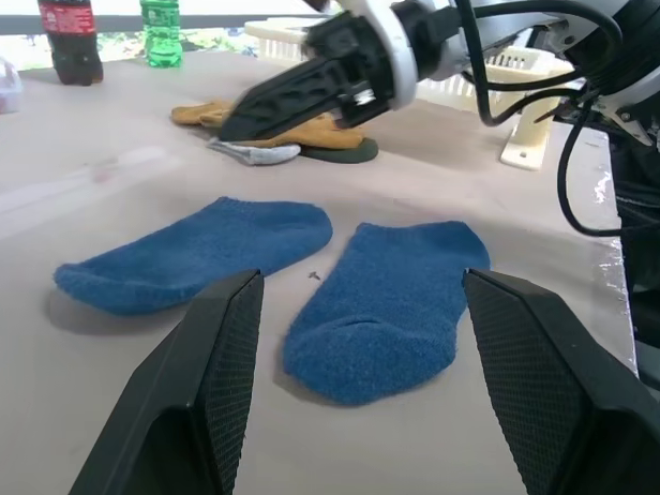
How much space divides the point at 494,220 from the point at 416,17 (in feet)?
0.61

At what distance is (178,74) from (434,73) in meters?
0.55

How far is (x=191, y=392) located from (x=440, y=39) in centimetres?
22.9

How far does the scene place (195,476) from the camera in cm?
6.4

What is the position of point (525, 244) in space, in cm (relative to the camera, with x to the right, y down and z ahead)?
(15.1, -0.2, 32.7)

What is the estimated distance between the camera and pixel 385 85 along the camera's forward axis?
0.762 feet

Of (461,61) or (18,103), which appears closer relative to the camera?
(461,61)

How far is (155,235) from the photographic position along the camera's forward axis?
0.870ft

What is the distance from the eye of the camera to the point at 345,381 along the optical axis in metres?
0.19

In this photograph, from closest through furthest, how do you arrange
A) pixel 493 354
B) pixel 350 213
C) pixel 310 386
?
pixel 493 354 < pixel 310 386 < pixel 350 213

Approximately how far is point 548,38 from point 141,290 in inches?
10.92

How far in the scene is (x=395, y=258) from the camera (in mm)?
274

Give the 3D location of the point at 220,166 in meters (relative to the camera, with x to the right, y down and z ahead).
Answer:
(-0.100, -0.073, 0.384)

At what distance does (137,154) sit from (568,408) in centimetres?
40.4

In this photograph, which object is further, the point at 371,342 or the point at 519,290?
the point at 371,342

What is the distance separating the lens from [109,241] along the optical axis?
268 mm

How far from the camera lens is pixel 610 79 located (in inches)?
10.18

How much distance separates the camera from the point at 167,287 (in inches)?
8.64

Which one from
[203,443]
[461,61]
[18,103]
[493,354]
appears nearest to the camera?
[203,443]

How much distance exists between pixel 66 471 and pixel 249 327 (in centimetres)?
11.9

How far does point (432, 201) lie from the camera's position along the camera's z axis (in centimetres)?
37.0

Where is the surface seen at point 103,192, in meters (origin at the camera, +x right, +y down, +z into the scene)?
(-0.174, -0.042, 0.321)

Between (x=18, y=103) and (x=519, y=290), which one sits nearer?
(x=519, y=290)
